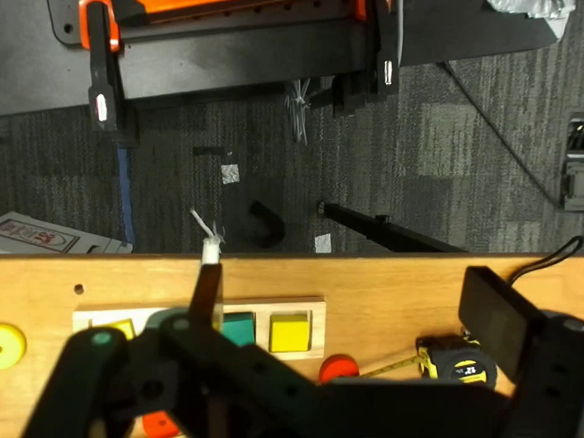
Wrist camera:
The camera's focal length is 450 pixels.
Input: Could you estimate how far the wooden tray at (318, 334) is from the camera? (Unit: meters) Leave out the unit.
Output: 0.400
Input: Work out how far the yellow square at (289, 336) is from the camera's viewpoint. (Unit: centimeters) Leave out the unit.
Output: 39.0
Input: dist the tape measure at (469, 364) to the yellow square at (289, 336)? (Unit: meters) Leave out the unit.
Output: 0.164
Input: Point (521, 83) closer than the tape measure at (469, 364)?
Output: No.
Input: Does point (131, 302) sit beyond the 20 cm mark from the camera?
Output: Yes.
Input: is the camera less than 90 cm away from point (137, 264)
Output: Yes.
